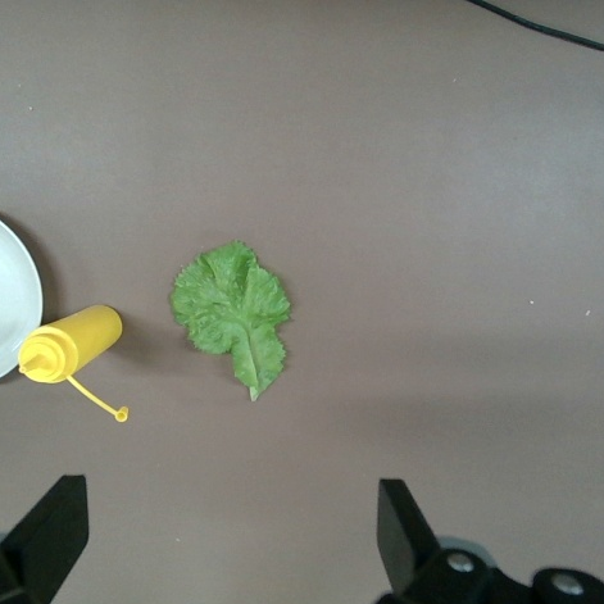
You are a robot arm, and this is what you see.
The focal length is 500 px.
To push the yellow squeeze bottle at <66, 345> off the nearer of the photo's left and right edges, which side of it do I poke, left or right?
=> right
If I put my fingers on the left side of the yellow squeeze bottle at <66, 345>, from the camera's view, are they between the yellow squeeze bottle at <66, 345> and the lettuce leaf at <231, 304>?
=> no
